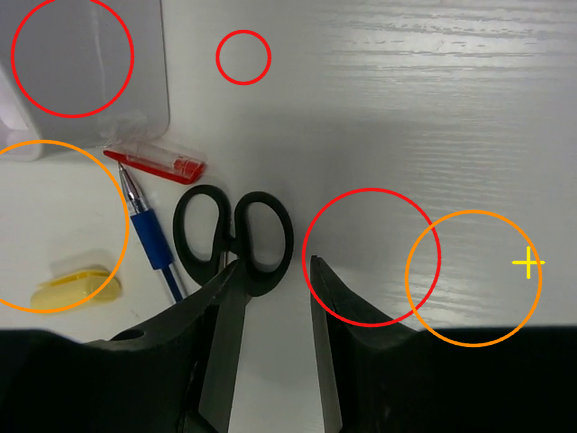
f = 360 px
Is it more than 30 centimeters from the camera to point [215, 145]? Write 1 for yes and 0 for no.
0
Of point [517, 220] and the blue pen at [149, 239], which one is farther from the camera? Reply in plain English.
The blue pen at [149, 239] is further away.
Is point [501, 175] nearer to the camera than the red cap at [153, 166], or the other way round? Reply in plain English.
Point [501, 175] is closer.
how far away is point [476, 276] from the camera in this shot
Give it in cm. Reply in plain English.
The depth is 15.0 centimeters.
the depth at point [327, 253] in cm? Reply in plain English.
16.2 centimeters or so.
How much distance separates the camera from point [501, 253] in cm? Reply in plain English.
14.4 centimeters from the camera.
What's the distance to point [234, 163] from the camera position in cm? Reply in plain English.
Its depth is about 15.9 centimeters.
